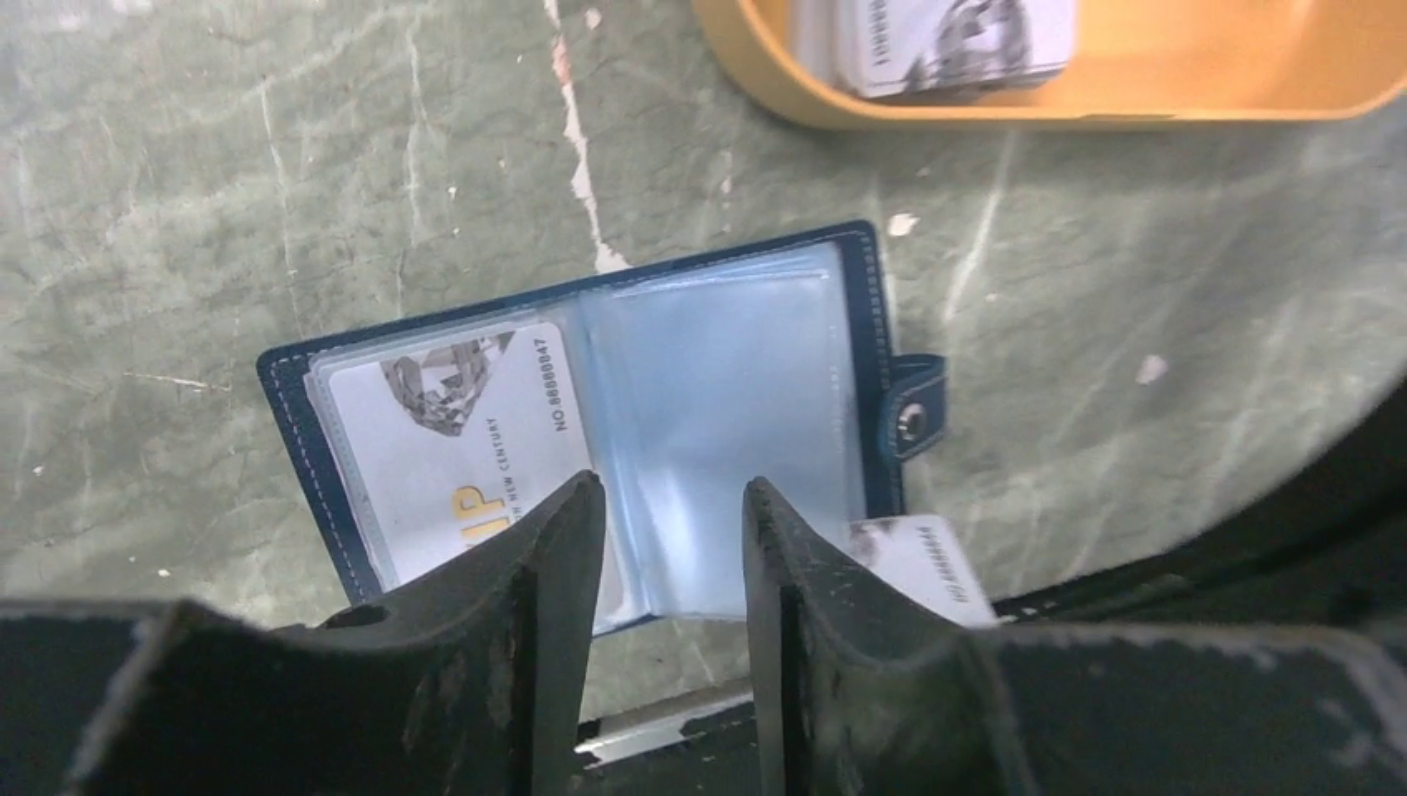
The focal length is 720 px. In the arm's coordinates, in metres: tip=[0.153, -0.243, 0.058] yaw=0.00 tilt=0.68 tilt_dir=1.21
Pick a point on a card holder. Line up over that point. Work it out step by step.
Card holder: pixel (691, 373)
Spot straight below the gripper: (635, 430)
Error right in the image ≈ 0.015 m
Error up in the image ≈ 0.015 m
Image right, in the arm's axes = (cos(yaw), sin(yaw)) = (cos(0.00), sin(0.00)) = (1.000, 0.000)
Image up, in the arm's axes = (-sin(yaw), cos(yaw)) = (0.000, 1.000)
Move = error right * image right + error up * image up = 0.015 * (1.000, 0.000) + 0.015 * (0.000, 1.000) = (0.015, 0.015) m
New position = tip + move = (0.153, -0.243) + (0.015, 0.015) = (0.168, -0.228) m
Distance to move = sqrt(0.015^2 + 0.015^2) = 0.021 m
Lined up before moving (within 0.02 m)? 0.021 >= 0.02, so no
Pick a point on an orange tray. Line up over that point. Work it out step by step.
Orange tray: pixel (1180, 58)
Spot straight below the gripper: (635, 430)
Error right in the image ≈ 0.158 m
Error up in the image ≈ 0.100 m
Image right, in the arm's axes = (cos(yaw), sin(yaw)) = (cos(0.00), sin(0.00)) = (1.000, 0.000)
Image up, in the arm's axes = (-sin(yaw), cos(yaw)) = (0.000, 1.000)
Move = error right * image right + error up * image up = 0.158 * (1.000, 0.000) + 0.100 * (0.000, 1.000) = (0.158, 0.100) m
New position = tip + move = (0.153, -0.243) + (0.158, 0.100) = (0.311, -0.143) m
Distance to move = sqrt(0.158^2 + 0.100^2) = 0.187 m
Lined up before moving (within 0.02 m)? 0.187 >= 0.02, so no
